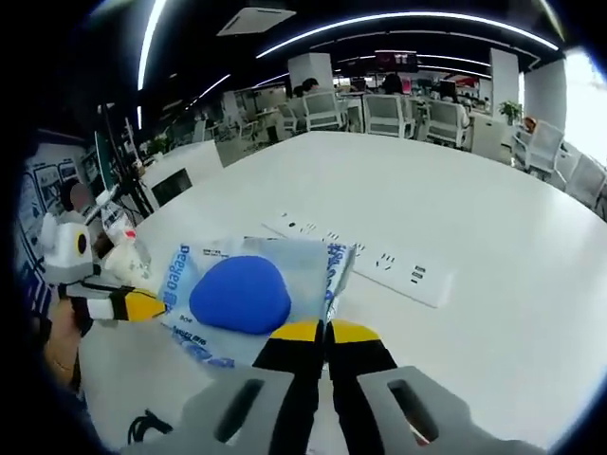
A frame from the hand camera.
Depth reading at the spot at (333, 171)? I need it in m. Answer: 0.45 metres.
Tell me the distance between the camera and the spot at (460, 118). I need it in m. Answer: 1.57 metres.
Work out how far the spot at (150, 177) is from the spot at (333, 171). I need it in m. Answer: 1.86 metres.
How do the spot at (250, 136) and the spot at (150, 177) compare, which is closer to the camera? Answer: The spot at (150, 177).
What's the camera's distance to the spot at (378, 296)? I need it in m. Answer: 0.19 metres.
